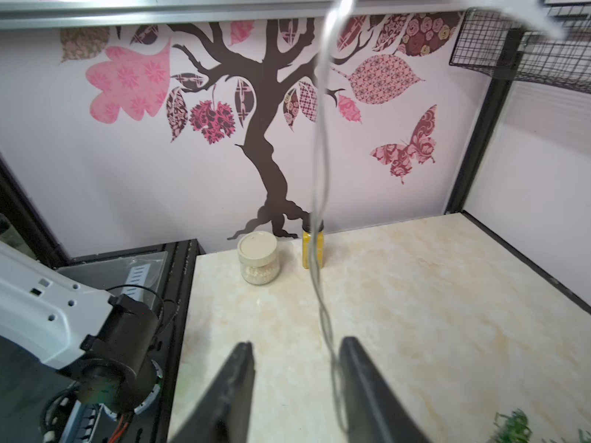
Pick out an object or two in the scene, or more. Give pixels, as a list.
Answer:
- string lights [322,153]

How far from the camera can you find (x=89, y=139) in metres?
0.47

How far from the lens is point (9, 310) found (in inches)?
8.57

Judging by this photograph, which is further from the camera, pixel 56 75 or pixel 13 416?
pixel 56 75

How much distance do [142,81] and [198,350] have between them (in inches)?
17.67

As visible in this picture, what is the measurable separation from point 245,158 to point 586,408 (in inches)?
25.96

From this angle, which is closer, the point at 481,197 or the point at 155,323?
the point at 155,323

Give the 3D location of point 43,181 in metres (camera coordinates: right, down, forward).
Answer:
(-0.506, -0.074, 0.499)

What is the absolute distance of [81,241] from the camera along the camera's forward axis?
23.11 inches

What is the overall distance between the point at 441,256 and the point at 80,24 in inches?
29.94

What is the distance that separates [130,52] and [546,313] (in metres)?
0.84

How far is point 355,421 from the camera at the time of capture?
0.07m

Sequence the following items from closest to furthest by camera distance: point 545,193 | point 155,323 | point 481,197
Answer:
point 155,323, point 545,193, point 481,197

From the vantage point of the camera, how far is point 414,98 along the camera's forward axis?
0.56m

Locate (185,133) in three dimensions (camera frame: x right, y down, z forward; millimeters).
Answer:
(-223, -167, 503)

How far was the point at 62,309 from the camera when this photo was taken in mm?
244

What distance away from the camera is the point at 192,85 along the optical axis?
0.46m

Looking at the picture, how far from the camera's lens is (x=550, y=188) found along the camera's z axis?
0.51 meters
